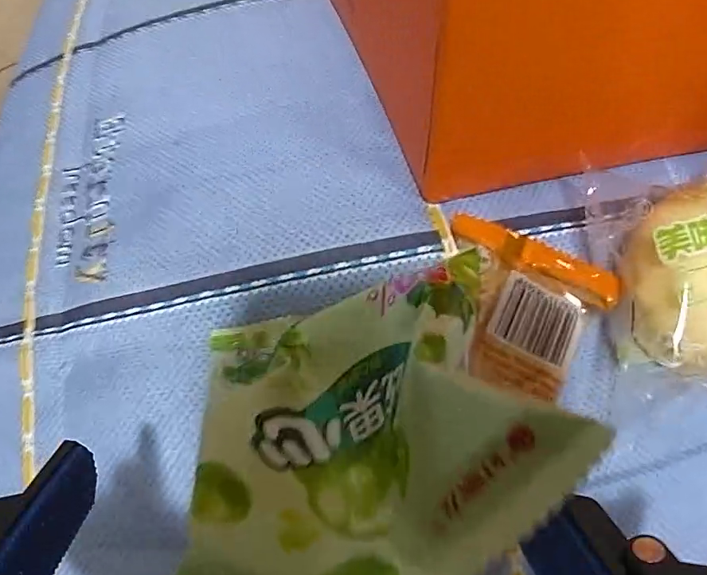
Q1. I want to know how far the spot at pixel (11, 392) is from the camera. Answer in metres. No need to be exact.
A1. 0.15 metres

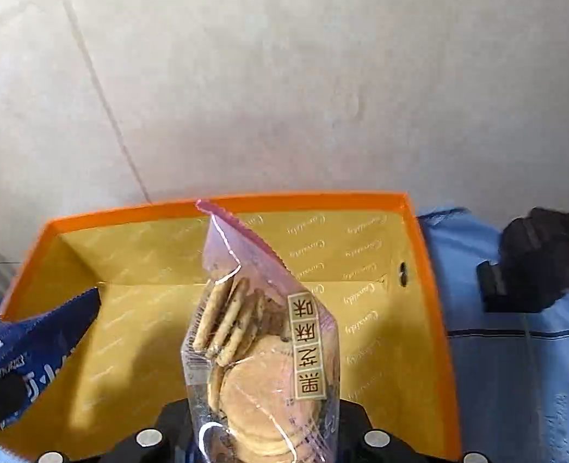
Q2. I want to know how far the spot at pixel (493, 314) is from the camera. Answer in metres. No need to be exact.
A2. 0.29 metres

